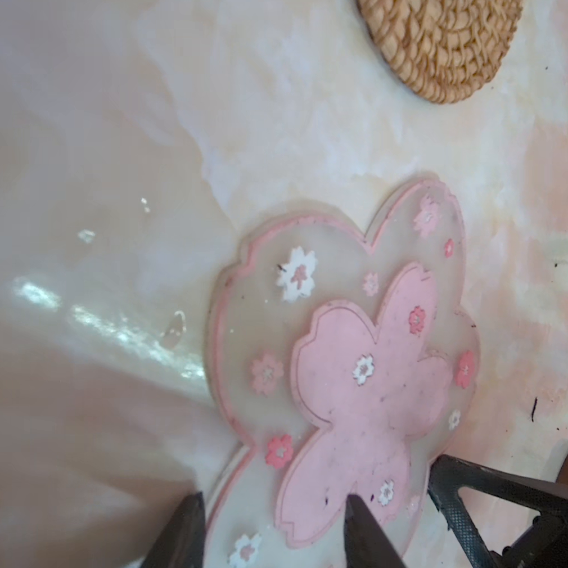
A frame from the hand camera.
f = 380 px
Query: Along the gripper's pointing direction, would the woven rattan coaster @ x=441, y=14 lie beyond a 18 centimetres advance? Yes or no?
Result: no
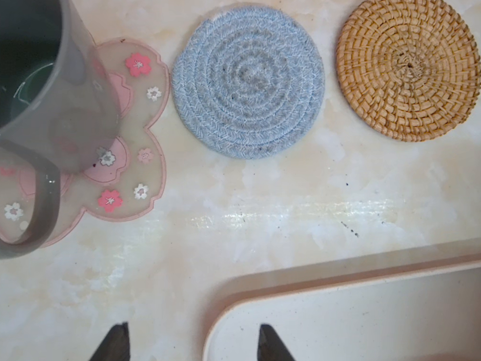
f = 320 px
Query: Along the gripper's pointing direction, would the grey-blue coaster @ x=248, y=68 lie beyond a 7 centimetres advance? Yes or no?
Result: yes
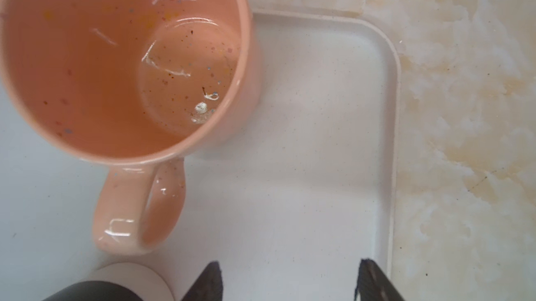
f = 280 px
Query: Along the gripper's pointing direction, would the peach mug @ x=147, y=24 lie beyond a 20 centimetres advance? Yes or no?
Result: no
